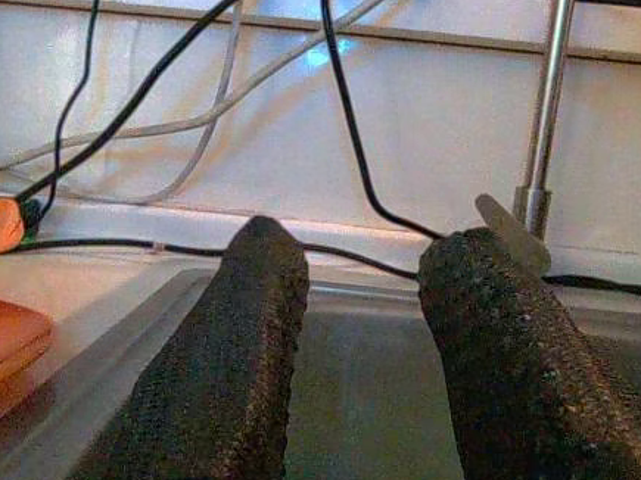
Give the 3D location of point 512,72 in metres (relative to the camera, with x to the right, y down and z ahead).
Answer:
(0.158, -0.139, 0.477)

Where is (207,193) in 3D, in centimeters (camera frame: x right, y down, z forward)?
(-9.9, -4.1, 50.8)

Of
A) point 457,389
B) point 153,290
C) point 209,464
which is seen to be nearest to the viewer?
point 209,464

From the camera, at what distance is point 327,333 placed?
416 millimetres

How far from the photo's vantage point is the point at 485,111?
0.48 m

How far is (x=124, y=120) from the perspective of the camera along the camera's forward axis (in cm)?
42.5

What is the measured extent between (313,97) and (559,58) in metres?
0.19

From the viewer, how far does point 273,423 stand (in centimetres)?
6.8

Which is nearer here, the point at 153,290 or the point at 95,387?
the point at 95,387

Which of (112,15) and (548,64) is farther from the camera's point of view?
(112,15)

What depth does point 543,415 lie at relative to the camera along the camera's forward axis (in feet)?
0.21

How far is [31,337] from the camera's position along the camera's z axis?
0.25 metres

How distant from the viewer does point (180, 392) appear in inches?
2.54

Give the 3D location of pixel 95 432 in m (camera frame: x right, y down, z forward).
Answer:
(-0.088, 0.074, 0.231)

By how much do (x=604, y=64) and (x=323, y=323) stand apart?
0.32 m

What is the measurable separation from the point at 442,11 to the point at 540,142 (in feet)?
0.42

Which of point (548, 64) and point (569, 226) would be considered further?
point (569, 226)

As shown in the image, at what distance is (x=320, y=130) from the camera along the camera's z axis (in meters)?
0.49

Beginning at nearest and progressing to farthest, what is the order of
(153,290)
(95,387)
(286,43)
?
(95,387), (153,290), (286,43)

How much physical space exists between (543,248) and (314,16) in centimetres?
24.9

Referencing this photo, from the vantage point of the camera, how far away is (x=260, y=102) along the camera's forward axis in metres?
0.48

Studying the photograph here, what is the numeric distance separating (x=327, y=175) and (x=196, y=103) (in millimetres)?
125

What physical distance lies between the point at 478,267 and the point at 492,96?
0.43m
